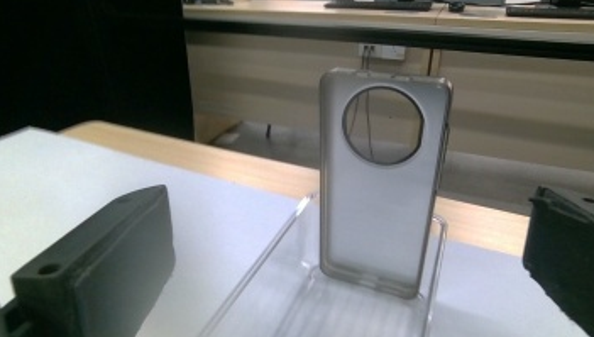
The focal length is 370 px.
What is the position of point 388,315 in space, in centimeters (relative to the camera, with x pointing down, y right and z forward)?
(10.5, 6.6, 25.9)

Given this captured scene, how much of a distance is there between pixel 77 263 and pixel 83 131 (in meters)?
0.68

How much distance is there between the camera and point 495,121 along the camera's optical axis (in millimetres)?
1308

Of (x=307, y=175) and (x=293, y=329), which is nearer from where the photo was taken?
(x=293, y=329)

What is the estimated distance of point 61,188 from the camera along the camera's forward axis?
433 millimetres

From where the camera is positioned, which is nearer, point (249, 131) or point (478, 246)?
point (478, 246)

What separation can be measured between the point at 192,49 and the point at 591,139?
5.314 feet

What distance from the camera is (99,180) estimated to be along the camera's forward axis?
0.45 meters

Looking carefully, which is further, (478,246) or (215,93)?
(215,93)

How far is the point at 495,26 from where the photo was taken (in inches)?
42.73

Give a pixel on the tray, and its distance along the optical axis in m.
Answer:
(295, 327), 0.255 m

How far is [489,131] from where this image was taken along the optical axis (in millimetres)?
1331

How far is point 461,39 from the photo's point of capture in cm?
89.0

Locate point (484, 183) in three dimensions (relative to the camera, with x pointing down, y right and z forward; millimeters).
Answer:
(71, 876, 1669)

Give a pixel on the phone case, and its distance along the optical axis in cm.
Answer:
(383, 192), 24.5 cm

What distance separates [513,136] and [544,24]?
40.6cm

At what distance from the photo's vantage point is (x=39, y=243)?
0.35 metres

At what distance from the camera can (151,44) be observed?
4.011ft

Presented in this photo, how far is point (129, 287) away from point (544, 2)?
68.30 inches
